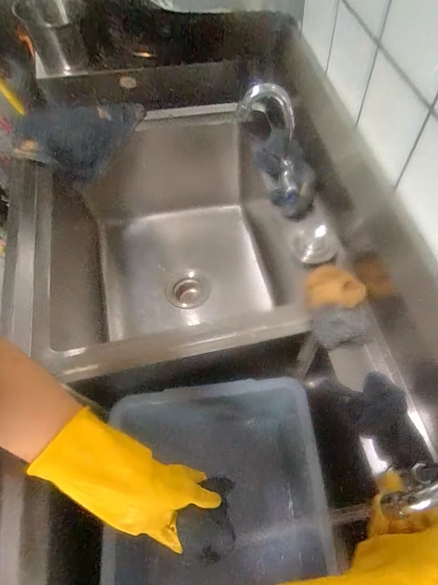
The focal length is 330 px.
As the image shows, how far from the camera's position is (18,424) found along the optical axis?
12.94 inches

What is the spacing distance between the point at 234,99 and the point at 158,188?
0.524 metres

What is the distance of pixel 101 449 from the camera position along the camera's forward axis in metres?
0.342

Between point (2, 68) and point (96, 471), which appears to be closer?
point (96, 471)

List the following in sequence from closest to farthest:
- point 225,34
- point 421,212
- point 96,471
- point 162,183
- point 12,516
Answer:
point 96,471, point 12,516, point 421,212, point 225,34, point 162,183

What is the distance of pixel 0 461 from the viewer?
0.431 metres

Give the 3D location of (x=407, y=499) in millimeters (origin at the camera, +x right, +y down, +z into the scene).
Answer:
(149, 164, 217)

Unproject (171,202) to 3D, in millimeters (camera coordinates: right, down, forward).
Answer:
(-149, -303, 1281)

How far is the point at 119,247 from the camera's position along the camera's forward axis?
0.905 metres

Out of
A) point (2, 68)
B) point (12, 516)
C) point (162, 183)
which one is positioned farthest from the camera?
point (2, 68)

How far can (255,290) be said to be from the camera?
0.848 metres

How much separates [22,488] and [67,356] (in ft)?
0.578

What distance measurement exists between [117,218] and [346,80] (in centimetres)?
60.4

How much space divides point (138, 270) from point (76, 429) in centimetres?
57.1

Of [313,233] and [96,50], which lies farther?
[96,50]

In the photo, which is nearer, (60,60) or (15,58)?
(60,60)

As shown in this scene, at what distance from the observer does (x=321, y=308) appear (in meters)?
0.480

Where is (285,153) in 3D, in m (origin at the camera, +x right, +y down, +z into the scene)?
(0.140, -0.264, 0.686)

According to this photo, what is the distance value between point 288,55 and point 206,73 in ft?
0.649

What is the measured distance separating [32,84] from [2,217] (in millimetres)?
508

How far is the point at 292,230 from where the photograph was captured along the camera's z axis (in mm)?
600

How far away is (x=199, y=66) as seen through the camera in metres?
0.797

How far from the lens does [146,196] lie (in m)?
1.305
